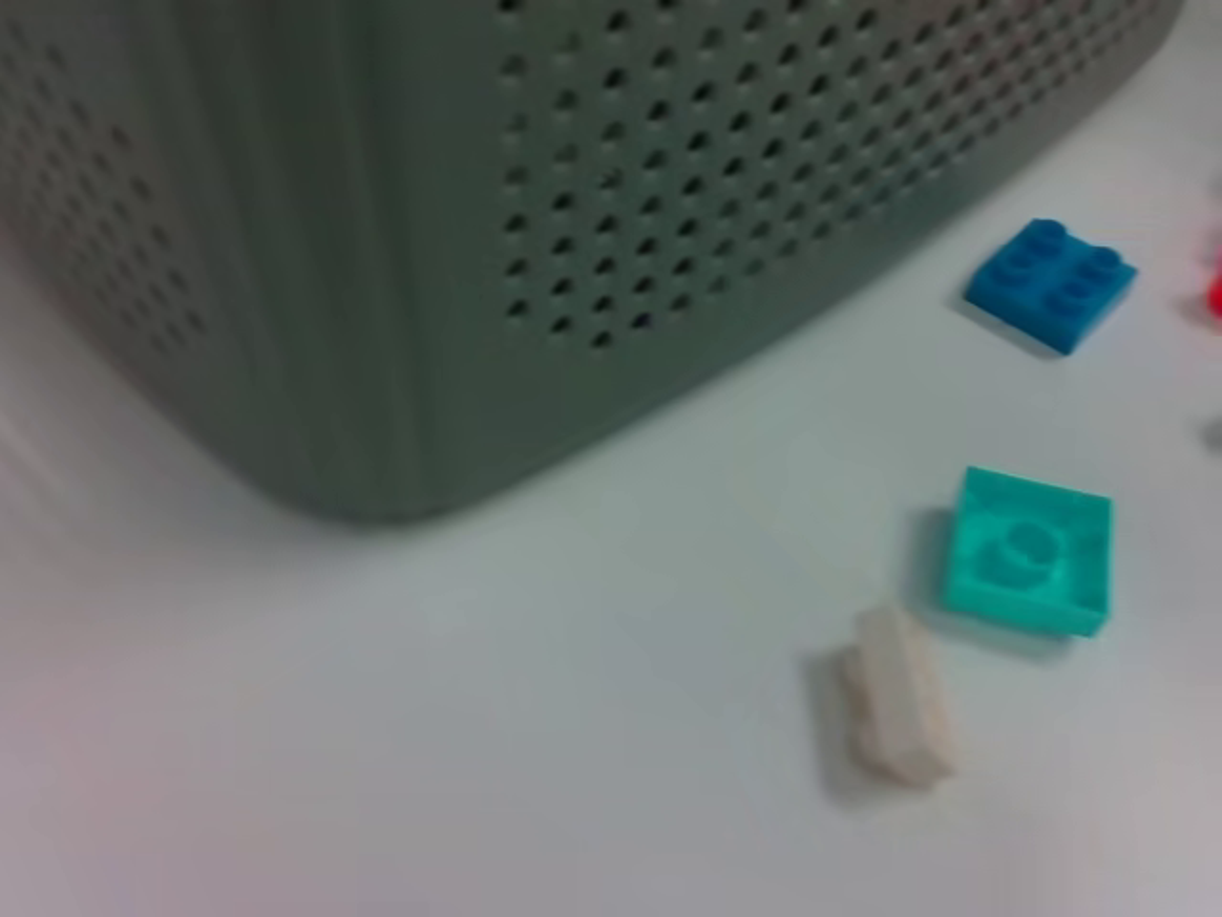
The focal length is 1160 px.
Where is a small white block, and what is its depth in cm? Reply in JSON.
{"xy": [902, 730], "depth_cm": 21.9}
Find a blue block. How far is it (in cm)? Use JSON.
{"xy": [1051, 285], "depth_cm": 30.4}
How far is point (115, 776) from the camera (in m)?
0.224
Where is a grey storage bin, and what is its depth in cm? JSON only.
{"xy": [401, 243], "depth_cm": 18.8}
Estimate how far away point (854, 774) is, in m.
0.228
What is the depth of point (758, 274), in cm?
26.3
